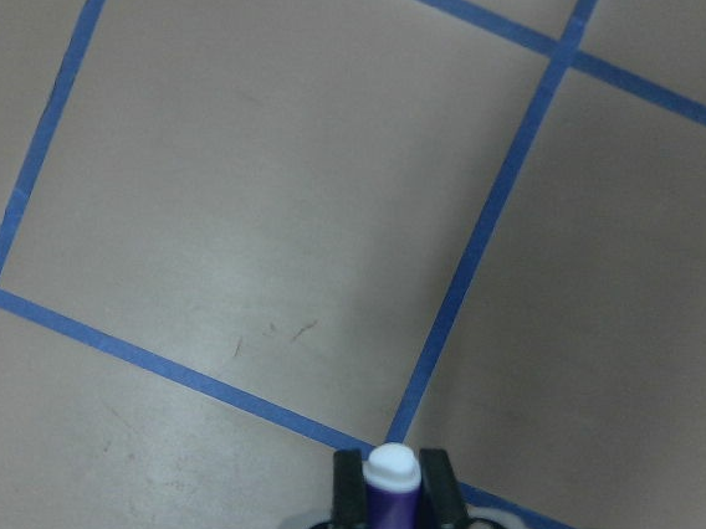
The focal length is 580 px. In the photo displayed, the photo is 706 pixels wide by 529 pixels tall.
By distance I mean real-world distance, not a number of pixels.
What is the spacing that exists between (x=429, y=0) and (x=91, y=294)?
0.24 metres

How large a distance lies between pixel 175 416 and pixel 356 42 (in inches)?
9.01

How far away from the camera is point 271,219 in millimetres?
317

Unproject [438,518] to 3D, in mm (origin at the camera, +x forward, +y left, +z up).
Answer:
(119, -18, -53)

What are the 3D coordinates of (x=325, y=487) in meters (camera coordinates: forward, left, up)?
(0.323, 0.016, -0.126)

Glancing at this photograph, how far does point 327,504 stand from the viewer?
323mm

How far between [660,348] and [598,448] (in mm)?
66

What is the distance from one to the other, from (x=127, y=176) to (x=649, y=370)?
308 millimetres

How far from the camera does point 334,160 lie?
1.035 ft

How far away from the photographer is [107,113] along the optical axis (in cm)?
31.4

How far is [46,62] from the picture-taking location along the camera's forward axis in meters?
0.31

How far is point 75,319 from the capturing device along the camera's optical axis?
319mm

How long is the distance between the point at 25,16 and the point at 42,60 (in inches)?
0.98

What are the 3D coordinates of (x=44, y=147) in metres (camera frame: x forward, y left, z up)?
(0.315, 0.169, 0.064)

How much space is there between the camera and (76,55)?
313 mm

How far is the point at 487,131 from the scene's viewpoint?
315mm

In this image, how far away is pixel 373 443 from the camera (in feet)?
1.06

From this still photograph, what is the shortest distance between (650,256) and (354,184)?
167 mm
